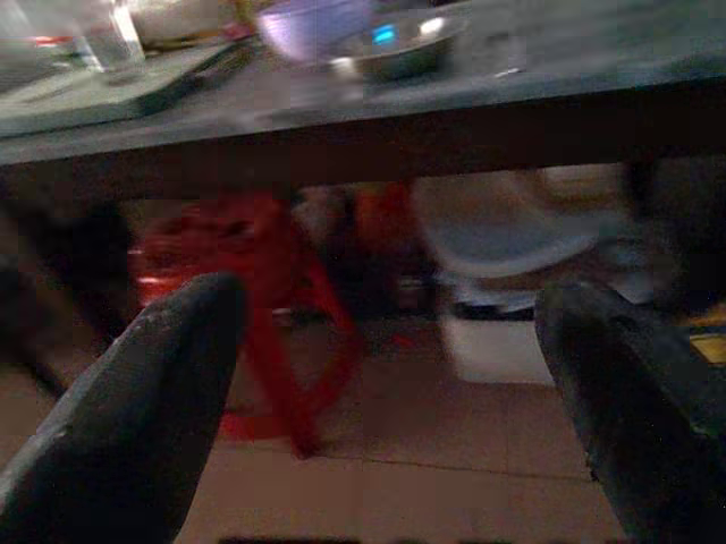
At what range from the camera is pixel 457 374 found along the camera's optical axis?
102.0 cm

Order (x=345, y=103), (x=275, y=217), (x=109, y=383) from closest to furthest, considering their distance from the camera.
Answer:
(x=109, y=383), (x=345, y=103), (x=275, y=217)

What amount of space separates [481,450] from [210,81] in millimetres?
781

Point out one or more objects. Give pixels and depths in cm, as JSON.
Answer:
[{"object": "red stool", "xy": [266, 270], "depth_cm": 83.8}]

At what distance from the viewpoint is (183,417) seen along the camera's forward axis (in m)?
0.067

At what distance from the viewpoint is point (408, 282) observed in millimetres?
1094

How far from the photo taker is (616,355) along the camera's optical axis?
0.239ft

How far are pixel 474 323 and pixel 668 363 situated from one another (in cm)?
87.3

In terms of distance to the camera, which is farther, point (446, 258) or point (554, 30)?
point (446, 258)

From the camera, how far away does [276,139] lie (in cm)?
46.0

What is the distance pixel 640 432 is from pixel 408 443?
0.909m

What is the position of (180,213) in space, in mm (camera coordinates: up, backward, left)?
(108, -867, 353)

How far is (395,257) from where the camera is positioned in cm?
109.7

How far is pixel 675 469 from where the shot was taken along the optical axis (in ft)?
0.203

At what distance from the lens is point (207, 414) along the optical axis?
7.6 centimetres

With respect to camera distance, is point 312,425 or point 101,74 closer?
point 101,74

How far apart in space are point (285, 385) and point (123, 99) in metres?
0.542

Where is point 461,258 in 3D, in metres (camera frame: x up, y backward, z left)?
(0.023, -0.886, -0.179)
